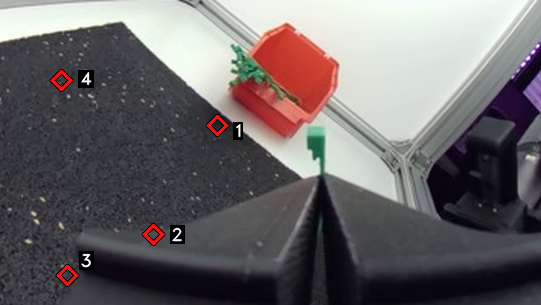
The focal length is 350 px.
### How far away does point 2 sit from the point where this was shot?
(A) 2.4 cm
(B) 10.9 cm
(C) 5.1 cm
(C) 5.1 cm

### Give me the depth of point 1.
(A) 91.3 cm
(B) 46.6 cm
(B) 46.6 cm

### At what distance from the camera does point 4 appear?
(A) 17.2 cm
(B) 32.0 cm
(B) 32.0 cm

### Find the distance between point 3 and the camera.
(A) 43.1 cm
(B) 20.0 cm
(B) 20.0 cm

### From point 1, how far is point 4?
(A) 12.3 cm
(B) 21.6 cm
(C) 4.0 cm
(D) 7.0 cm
(B) 21.6 cm

